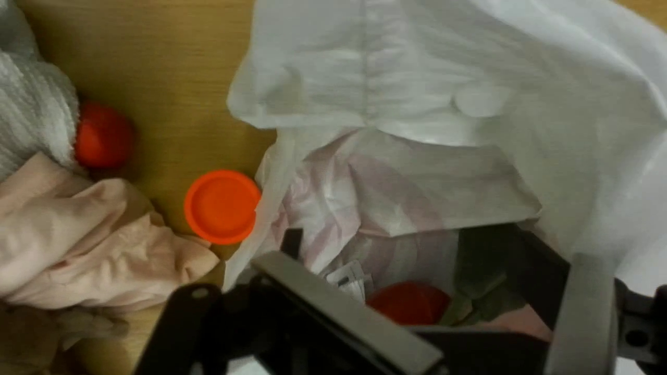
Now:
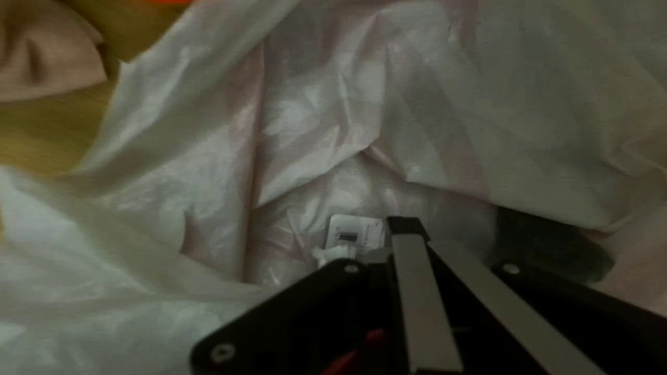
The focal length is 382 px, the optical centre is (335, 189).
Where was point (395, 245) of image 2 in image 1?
on the gripper
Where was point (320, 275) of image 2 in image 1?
on the gripper
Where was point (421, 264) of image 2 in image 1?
on the gripper
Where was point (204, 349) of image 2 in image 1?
on the gripper
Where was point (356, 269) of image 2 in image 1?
on the gripper
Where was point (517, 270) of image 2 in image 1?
on the gripper
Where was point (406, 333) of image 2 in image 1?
on the gripper
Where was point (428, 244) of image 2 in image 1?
on the gripper
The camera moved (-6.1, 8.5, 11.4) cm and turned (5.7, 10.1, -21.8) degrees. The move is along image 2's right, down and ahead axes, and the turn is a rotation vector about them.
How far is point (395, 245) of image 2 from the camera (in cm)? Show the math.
Match in image 1: it moves with the camera, so can't triangulate
Estimated depth ≈ 13.8 cm
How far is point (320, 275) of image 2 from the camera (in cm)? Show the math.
Match in image 1: it moves with the camera, so can't triangulate
Estimated depth ≈ 11.5 cm
